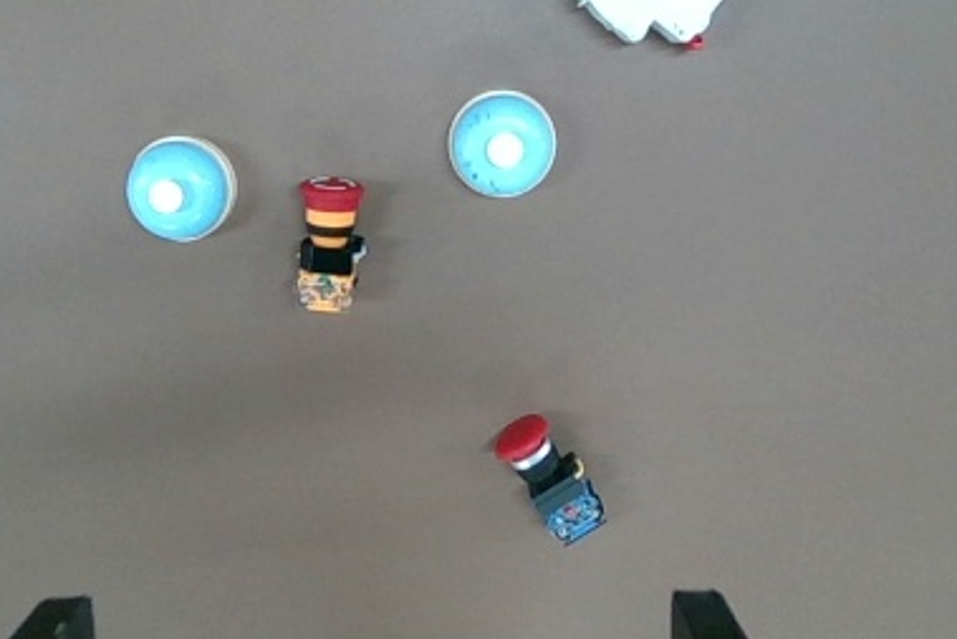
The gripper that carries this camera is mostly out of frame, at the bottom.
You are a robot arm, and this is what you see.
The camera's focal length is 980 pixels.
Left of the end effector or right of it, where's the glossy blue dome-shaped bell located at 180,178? left
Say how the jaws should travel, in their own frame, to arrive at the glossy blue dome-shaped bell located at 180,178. left by 140 mm, then up by 58 mm, then forward by 412 mm
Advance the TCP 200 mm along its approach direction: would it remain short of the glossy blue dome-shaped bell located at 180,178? yes
